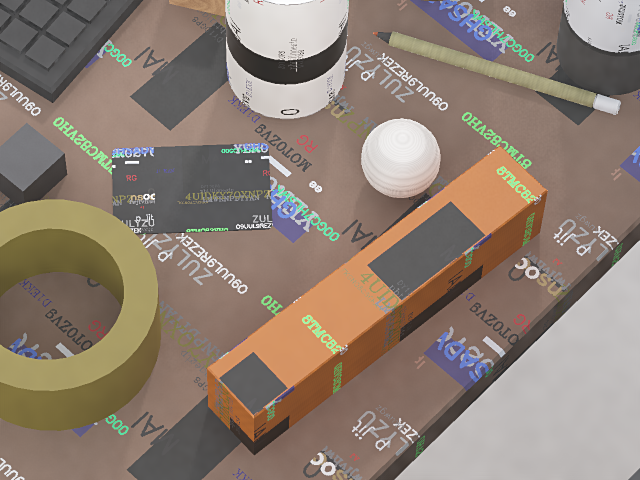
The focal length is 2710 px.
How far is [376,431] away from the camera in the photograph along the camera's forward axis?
141.0cm

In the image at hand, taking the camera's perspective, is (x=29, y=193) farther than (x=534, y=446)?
No

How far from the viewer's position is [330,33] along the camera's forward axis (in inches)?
56.57

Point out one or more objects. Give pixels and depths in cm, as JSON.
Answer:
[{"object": "block", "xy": [30, 166], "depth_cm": 145.6}, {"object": "card", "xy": [192, 188], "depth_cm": 147.7}]

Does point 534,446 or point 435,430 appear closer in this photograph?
point 435,430

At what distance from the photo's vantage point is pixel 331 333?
1.39m

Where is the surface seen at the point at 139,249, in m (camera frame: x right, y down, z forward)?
(-0.093, 0.005, 1.405)

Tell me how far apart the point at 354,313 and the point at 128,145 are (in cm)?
18.2

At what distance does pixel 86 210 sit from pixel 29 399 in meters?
0.11

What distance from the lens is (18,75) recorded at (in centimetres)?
150.0

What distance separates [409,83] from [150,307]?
0.22m

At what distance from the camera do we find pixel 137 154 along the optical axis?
1.49 metres

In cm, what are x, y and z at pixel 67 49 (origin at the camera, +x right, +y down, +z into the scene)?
(-14.0, -10.5, 150.3)

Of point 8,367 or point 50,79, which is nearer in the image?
point 8,367

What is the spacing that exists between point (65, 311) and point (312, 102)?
0.18m

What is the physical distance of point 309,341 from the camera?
1.38 metres

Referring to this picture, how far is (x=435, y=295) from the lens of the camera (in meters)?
1.42

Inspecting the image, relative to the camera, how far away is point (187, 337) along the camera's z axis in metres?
1.44
